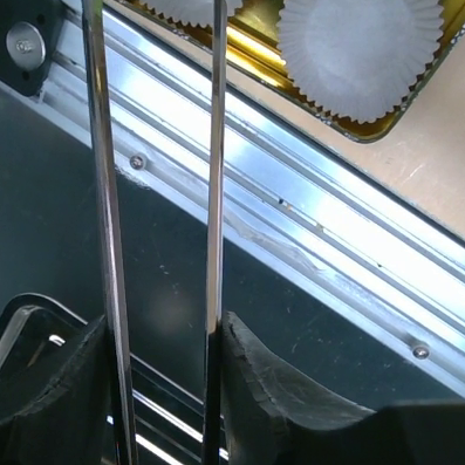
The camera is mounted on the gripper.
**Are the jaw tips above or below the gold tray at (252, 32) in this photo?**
below

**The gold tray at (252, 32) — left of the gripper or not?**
no

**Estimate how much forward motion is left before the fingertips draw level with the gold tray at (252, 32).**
171mm

